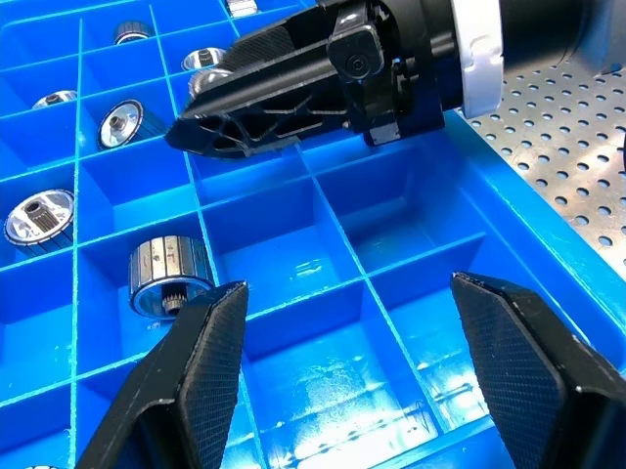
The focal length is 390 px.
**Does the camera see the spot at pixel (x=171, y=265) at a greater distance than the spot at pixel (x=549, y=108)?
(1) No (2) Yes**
(1) No

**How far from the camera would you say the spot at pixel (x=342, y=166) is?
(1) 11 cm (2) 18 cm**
(2) 18 cm

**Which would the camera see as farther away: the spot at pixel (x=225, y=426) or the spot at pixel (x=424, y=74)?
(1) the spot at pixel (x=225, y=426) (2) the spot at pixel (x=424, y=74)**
(2) the spot at pixel (x=424, y=74)

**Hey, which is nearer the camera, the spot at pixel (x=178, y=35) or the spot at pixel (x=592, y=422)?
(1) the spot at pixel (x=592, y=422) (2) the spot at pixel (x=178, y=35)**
(1) the spot at pixel (x=592, y=422)

